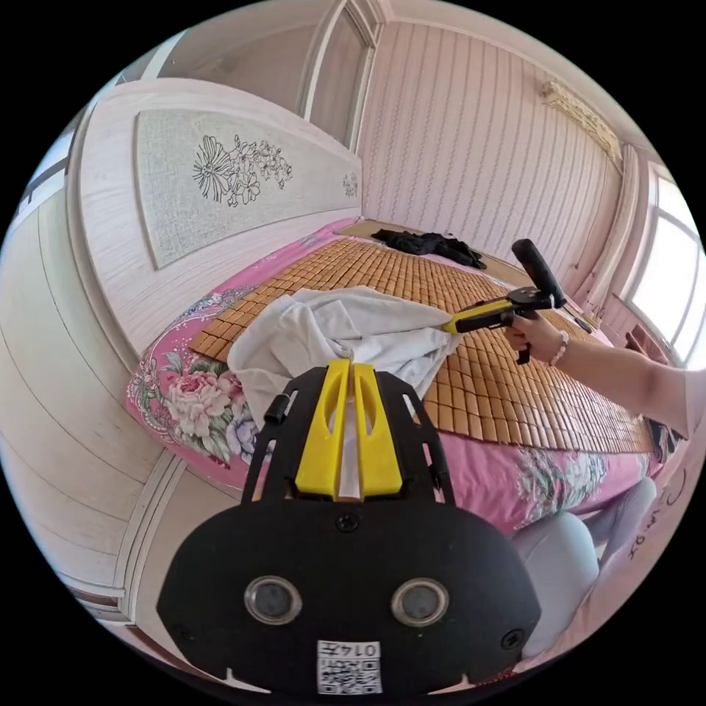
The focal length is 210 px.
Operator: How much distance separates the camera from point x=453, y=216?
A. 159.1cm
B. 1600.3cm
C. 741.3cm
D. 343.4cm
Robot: A
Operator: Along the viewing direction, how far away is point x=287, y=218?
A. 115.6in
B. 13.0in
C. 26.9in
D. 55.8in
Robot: C
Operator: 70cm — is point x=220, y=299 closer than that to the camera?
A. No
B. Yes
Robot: B
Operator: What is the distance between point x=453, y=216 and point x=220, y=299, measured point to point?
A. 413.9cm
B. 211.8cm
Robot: B
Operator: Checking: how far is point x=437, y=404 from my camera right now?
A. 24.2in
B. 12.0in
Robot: B
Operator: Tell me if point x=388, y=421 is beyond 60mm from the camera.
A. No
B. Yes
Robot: B
